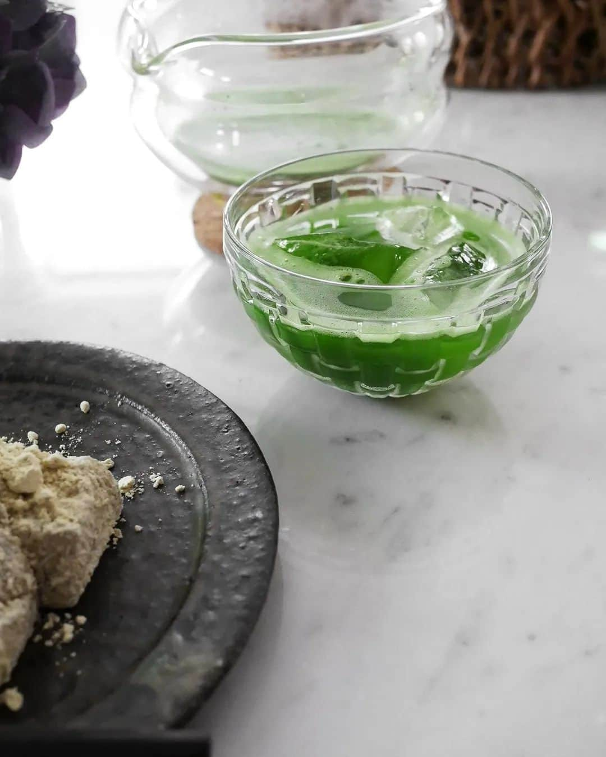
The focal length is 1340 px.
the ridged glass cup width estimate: 10.0 cm
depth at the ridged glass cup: 41.2 cm
